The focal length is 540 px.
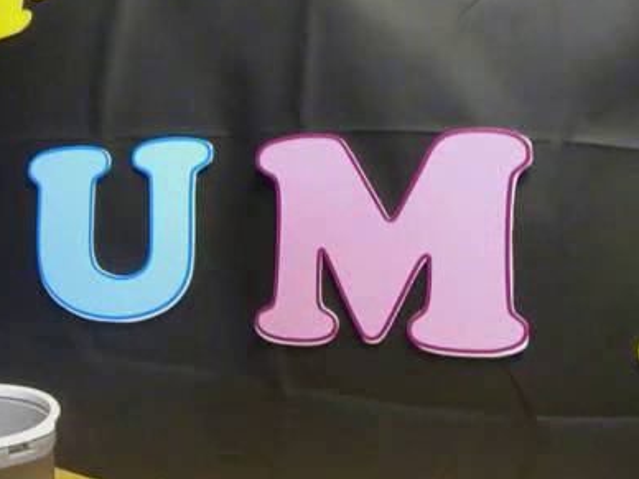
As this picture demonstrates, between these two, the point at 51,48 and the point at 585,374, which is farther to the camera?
the point at 51,48

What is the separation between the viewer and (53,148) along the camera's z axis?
2.592 ft

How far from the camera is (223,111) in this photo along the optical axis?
2.364 feet

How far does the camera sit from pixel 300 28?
0.700 metres

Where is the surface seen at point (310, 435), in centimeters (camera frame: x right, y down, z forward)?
(-0.9, 29.5, 65.7)

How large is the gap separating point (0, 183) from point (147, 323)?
1.383 ft

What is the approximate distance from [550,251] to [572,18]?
0.366 meters

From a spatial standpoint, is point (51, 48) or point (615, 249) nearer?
point (615, 249)

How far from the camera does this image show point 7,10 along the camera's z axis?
85.2 centimetres

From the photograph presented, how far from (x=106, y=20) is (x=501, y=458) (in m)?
0.979

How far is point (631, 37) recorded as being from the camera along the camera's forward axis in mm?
584

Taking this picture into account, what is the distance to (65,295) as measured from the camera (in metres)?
0.765

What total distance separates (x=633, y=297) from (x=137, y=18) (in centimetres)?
87.0

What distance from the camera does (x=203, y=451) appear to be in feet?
2.280

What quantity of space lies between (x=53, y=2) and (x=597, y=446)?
48.08 inches

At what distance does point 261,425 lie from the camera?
2.214 feet

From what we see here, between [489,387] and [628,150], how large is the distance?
0.382 meters

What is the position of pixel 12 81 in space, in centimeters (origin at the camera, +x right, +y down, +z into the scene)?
(-56.9, -35.0, 83.0)

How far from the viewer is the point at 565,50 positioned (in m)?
0.607

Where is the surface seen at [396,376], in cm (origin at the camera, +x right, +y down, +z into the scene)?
(9.8, 19.2, 63.3)

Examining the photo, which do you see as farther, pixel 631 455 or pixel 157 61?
pixel 157 61
